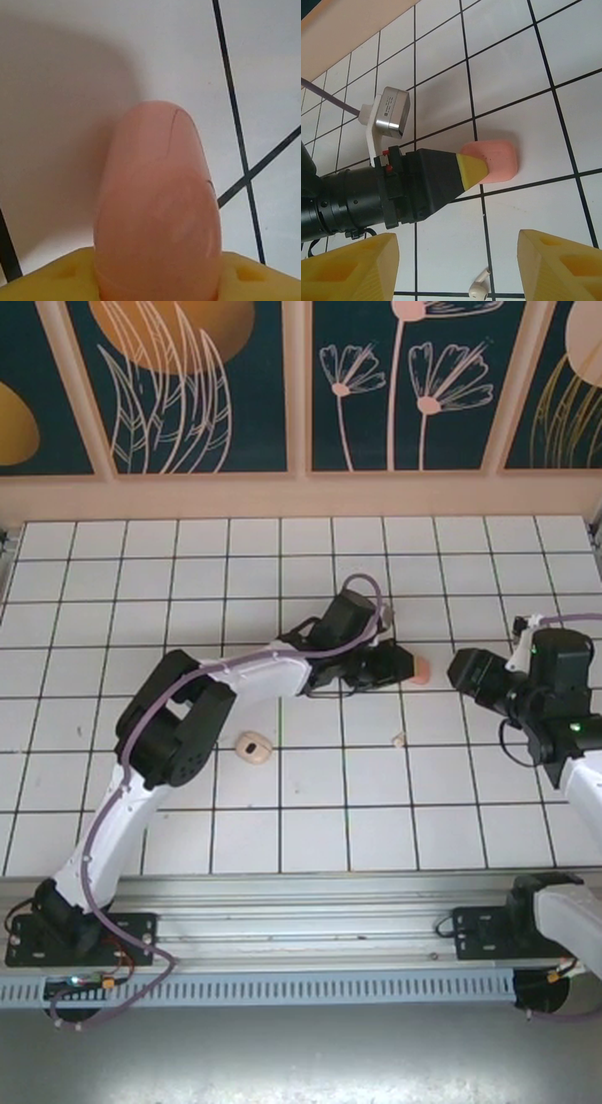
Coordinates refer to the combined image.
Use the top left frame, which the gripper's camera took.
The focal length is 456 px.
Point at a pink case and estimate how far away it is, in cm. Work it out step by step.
Position in the image: (159, 225)
Endpoints: (94, 243), (221, 243)
Size in pixels = 221 - 94 = 127 px
Actual size ~ 2.0 cm
Depth = focal length * actual size / size in pixels = 456 * 2.0 / 127 = 7.2 cm
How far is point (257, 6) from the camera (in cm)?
18.1
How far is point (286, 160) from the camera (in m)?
0.201
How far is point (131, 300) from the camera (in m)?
0.068
